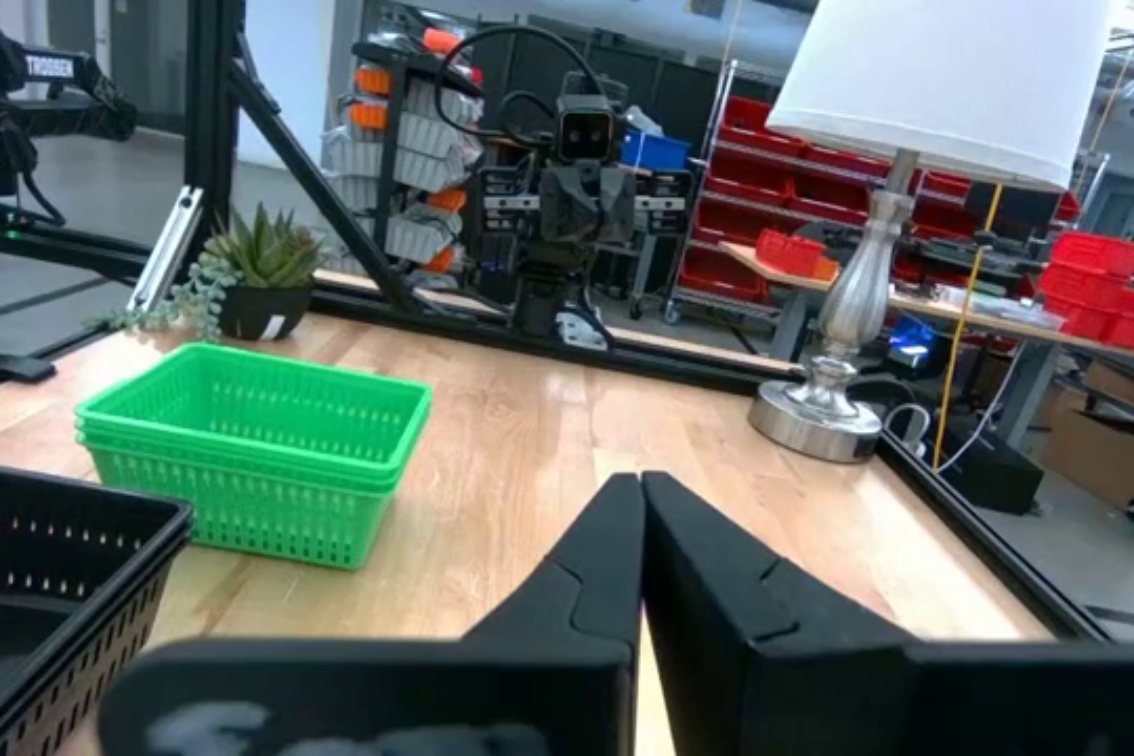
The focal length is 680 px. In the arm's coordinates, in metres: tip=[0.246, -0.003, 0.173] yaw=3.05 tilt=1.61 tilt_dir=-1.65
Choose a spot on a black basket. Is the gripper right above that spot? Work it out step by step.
Black basket: at (32, 553)
Spot straight below the gripper: below the image
Error right in the image ≈ -0.203 m
Error up in the image ≈ 0.137 m
Image right, in the arm's axes = (cos(yaw), sin(yaw)) = (cos(3.05), sin(3.05)) = (-0.996, 0.091)
Image up, in the arm's axes = (-sin(yaw), cos(yaw)) = (-0.091, -0.996)
Move = error right × image right + error up × image up = -0.203 × (-0.996, 0.091) + 0.137 × (-0.091, -0.996) = (0.190, -0.155) m
Target = tip + move = (0.246, -0.003) + (0.190, -0.155) = (0.436, -0.158) m
Distance to move = √(0.190² + (-0.155)²) = 0.245 m
Lined up (within 0.02 m)? 0.245 ≥ 0.02, so no
